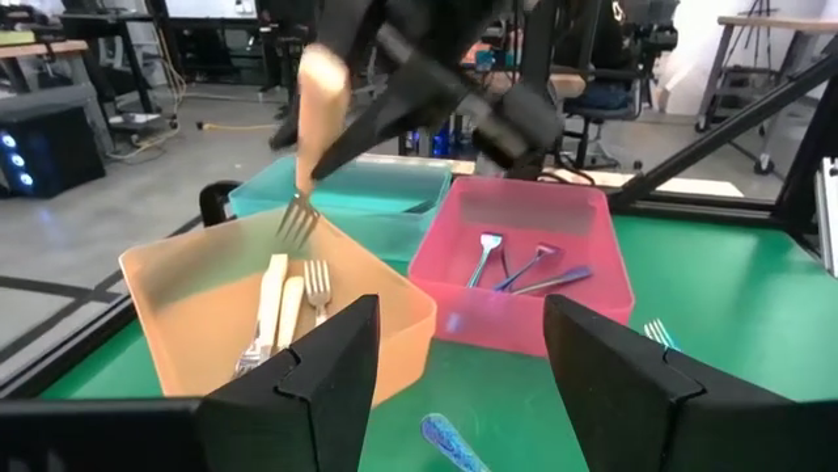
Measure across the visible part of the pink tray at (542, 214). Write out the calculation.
True size ≈ 18.7 cm
Edge pixels: (414, 257), (626, 277)
Size in the image = √((626 - 414)² + (277 - 257)²) = 213 px
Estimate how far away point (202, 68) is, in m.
4.849
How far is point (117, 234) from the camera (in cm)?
221.7
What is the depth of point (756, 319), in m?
0.414
